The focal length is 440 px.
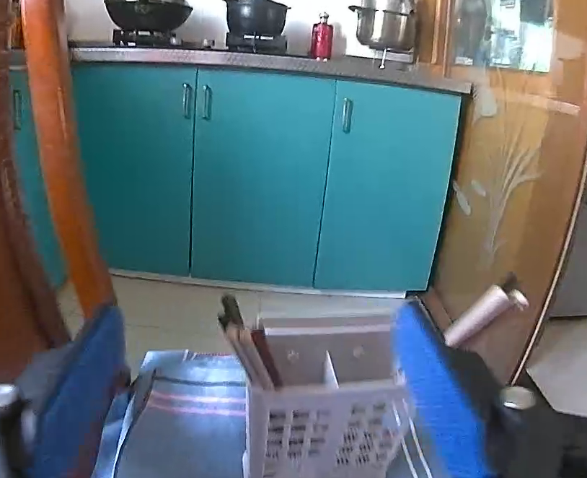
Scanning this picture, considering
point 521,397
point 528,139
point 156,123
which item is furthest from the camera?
point 156,123

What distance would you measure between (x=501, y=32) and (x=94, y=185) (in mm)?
1341

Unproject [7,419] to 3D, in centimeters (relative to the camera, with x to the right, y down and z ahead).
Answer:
(-5.2, 3.6, 6.5)

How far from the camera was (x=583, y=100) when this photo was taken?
751 mm

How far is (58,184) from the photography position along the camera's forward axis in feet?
1.05

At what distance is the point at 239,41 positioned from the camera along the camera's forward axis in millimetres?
1344

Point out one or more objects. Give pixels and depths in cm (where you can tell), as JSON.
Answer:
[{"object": "pale handle", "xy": [483, 315], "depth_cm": 26.1}, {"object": "white slotted basket", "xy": [317, 439], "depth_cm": 31.4}, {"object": "wood-framed glass partition", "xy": [513, 89]}]

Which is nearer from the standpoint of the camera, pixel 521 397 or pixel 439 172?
pixel 521 397

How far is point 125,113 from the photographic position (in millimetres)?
1209

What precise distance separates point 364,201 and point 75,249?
3.745 feet

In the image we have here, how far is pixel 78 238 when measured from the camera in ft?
1.13

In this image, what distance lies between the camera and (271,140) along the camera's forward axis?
1.29 meters

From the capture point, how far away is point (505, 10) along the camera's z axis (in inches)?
41.58

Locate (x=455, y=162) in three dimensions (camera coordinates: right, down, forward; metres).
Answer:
(0.556, -0.248, 1.415)

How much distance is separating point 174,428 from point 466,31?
4.822ft

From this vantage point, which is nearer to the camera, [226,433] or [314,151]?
[226,433]

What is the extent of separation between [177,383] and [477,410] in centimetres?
43.2

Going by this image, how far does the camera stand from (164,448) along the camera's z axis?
38.1 centimetres
